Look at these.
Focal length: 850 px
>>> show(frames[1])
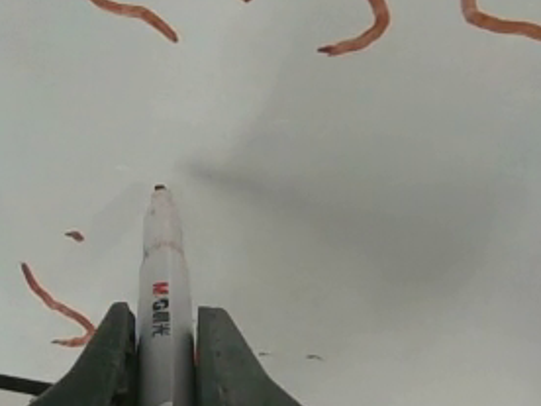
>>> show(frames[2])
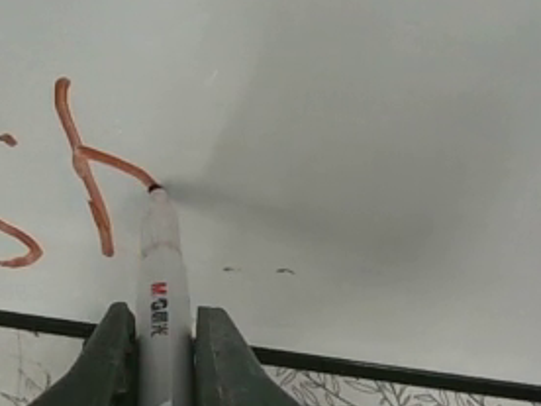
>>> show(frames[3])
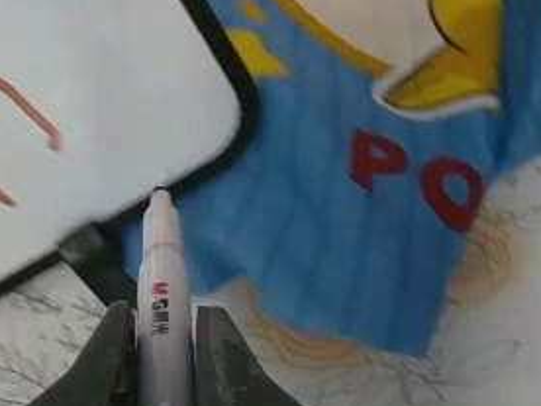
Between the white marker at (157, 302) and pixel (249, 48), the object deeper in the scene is pixel (249, 48).
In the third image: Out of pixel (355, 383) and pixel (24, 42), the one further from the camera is pixel (355, 383).
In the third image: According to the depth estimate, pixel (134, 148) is 8.8 inches from the camera.
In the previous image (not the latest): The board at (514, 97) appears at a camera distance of 7.3 inches.
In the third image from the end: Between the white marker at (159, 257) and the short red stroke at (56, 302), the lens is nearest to the white marker.
